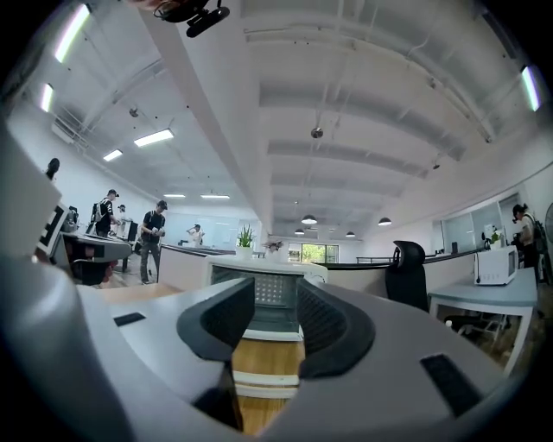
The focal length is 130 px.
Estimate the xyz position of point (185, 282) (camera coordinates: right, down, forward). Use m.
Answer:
(-0.548, 0.395, 0.639)

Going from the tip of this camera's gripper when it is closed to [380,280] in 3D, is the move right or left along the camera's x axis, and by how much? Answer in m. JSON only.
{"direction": "right", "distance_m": 0.618}

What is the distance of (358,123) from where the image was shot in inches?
84.92

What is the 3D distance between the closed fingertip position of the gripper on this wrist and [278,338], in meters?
0.40

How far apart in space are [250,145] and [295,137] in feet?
4.46

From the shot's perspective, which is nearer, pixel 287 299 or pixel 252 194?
pixel 287 299

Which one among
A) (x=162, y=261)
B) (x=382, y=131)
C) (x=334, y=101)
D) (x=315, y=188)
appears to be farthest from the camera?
(x=315, y=188)

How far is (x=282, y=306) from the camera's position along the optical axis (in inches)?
22.08

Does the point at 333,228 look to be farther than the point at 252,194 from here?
Yes

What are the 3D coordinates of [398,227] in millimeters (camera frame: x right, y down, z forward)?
(5104, 449, 4311)

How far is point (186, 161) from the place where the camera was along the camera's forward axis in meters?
3.62

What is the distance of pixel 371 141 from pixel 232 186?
4.86m

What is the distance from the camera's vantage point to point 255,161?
2567 mm

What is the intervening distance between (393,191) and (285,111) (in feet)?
16.52

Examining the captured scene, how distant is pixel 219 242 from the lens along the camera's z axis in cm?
495.1

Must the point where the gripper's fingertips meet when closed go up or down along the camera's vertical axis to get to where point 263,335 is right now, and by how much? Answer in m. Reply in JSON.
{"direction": "down", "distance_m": 0.328}

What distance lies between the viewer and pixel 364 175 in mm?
3684

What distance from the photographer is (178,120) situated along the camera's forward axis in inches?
85.30

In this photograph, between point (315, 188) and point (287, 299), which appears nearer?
point (287, 299)

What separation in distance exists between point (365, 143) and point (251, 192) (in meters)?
3.09

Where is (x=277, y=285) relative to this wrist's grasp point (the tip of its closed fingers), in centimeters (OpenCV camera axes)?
(1.1, 29.0, 50.2)

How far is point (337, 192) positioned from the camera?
463.4 centimetres

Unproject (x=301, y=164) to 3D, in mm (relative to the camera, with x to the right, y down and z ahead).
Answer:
(729, -1535, 3638)

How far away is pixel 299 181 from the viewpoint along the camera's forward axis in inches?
173.22

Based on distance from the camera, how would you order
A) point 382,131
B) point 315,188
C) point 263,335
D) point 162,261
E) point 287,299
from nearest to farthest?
point 263,335 → point 287,299 → point 162,261 → point 382,131 → point 315,188

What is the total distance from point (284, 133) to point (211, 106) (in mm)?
2288

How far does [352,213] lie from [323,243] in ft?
6.33
